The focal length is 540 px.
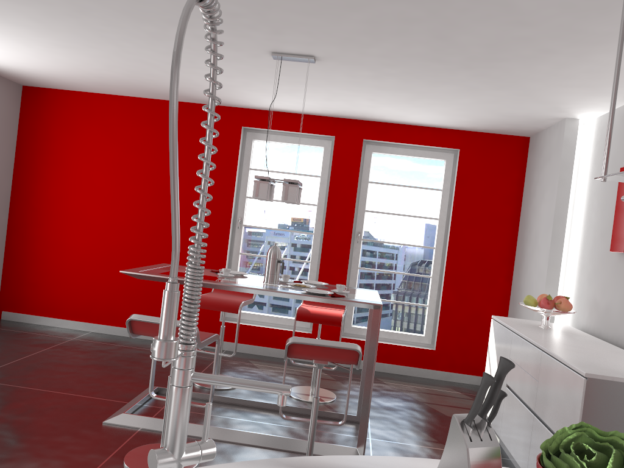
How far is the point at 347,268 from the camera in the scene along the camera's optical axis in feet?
18.7

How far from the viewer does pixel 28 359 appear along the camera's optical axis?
184 inches

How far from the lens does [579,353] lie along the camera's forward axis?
3148 mm

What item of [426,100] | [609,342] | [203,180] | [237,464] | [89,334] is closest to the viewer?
[203,180]

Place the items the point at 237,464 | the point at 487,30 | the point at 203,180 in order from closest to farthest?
the point at 203,180
the point at 237,464
the point at 487,30

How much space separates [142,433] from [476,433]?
9.20ft

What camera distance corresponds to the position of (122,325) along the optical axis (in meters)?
5.89

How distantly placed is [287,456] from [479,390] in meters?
2.50

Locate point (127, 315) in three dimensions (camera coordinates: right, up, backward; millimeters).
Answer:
(-2008, -893, -5888)

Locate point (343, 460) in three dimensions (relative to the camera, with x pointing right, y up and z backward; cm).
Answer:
(8, -55, -131)

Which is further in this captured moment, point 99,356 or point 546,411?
point 99,356

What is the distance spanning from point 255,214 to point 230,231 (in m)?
0.32

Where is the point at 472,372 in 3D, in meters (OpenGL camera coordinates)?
(1.66, -1.44, -5.60)

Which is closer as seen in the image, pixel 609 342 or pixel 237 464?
pixel 237 464

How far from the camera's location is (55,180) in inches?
234

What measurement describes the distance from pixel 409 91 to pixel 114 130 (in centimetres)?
332

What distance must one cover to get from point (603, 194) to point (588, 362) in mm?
1810

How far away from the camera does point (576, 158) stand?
4.73 metres

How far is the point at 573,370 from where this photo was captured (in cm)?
279

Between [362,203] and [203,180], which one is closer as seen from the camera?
[203,180]

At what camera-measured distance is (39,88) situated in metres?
5.96

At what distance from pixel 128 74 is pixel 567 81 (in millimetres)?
3616

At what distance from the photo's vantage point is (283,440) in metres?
3.48
